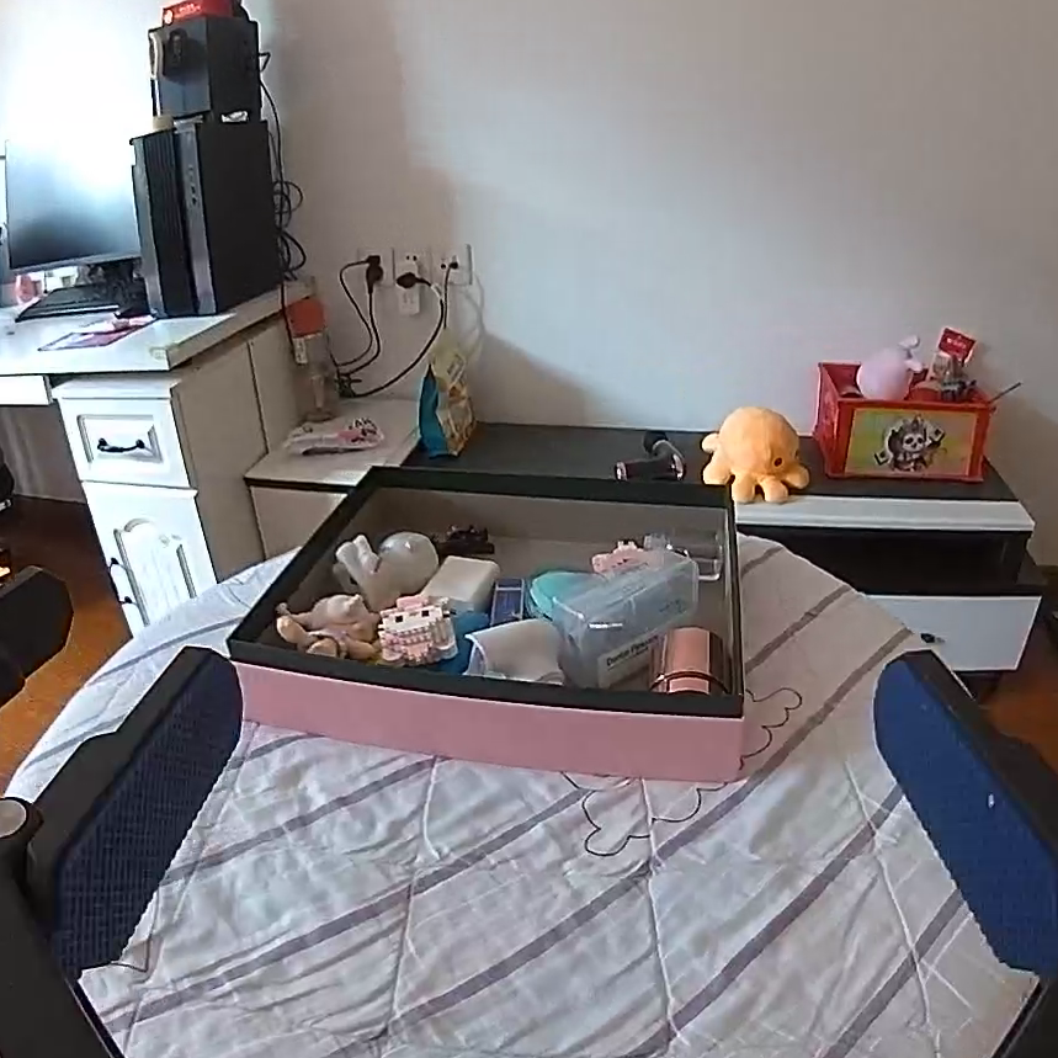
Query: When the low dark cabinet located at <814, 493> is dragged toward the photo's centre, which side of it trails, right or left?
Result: right
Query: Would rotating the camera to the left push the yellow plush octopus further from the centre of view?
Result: yes
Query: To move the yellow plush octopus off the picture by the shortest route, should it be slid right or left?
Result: right
